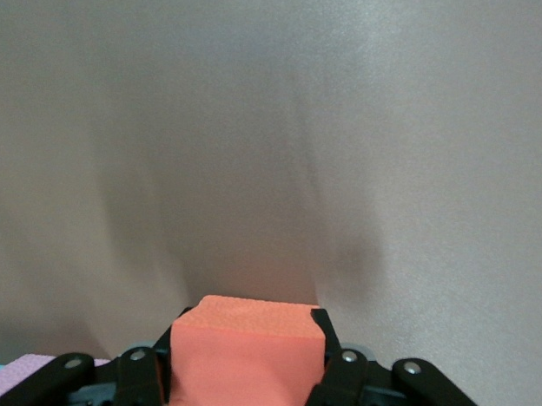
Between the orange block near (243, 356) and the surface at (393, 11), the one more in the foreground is the orange block near (243, 356).
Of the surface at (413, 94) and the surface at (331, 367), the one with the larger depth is the surface at (413, 94).
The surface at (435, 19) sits 6 in from the camera.
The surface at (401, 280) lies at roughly 6 in from the camera.
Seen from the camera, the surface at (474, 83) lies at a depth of 6 in.
